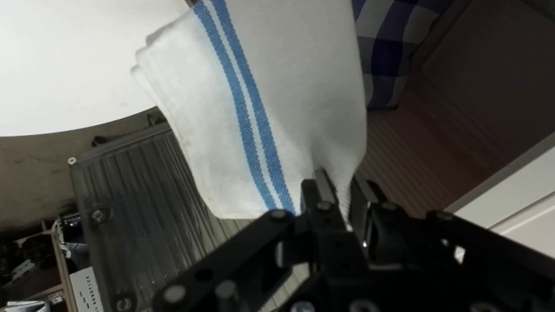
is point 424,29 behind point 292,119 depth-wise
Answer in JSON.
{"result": true}

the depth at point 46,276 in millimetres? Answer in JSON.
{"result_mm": 2000}

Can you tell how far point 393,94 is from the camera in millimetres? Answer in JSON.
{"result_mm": 422}

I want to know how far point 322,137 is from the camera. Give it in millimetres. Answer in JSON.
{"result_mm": 172}

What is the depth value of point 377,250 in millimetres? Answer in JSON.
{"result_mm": 134}

